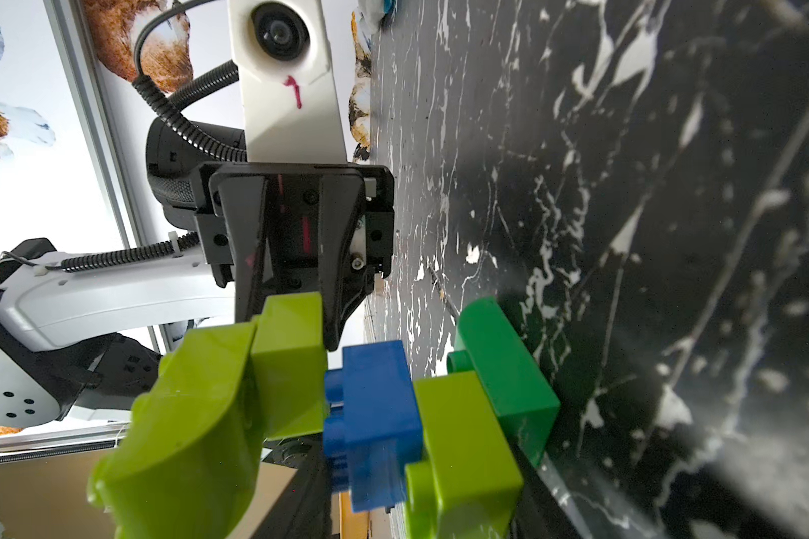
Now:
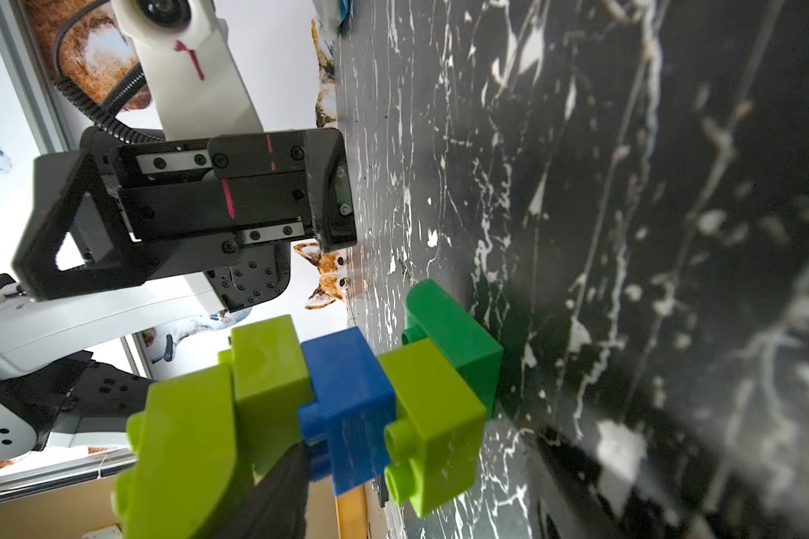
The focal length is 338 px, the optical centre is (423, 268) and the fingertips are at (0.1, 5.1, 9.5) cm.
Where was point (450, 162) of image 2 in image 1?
[504, 175]
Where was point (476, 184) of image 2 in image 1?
[537, 205]
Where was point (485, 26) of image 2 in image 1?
[568, 27]
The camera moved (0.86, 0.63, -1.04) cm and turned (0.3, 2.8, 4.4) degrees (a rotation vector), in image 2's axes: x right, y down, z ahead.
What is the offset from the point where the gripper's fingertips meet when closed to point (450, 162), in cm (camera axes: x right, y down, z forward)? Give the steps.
In image 1: (504, 175)
Lens distortion: small
Corrected for the turn = (504, 175) rotated by (-0.3, -2.8, -4.4) degrees = (479, 173)
Shift in x = 479 - 450 = 29 px
Pixels from centre = 479 - 423 = 56 px
Depth = (focal length · move right - pixels from centre · move ahead) / shift = (338 · 0.86 - 56 · (-1.04)) / 29 = (290.68 - (-58.24)) / 29 = 348.92 / 29 = 12.0 cm
Right of the camera ≈ 1.0 cm
Down from the camera ≈ -3.5 cm
Offset = (right, down, depth) - fingertips = (1.0, -3.5, 12.0) - (0.1, 5.1, 9.5) = (0.9, -8.6, 2.5) cm
If I closed now, would that point be between the fingertips? no
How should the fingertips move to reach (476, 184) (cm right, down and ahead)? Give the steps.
In image 1: (537, 205)
Lens distortion: small
Corrected for the turn = (537, 205) rotated by (-0.3, -2.8, -4.4) degrees = (514, 200)
Shift in x = 514 - 476 = 38 px
Pixels from centre = 514 - 423 = 91 px
Depth = (focal length · move right - pixels from centre · move ahead) / shift = (338 · 0.86 - 91 · (-1.04)) / 38 = (290.68 - (-94.64)) / 38 = 385.32 / 38 = 10.1 cm
Right of the camera = (x - centre x) · depth / focal length = (476 - 423) · 10.1 / 338 = 1.6 cm
Down from the camera = (y - centre y) · depth / focal length = (184 - 268) · 10.1 / 338 = -2.5 cm
Offset = (right, down, depth) - fingertips = (1.6, -2.5, 10.1) - (0.1, 5.1, 9.5) = (1.5, -7.6, 0.6) cm
If I closed now, would that point be between the fingertips? no
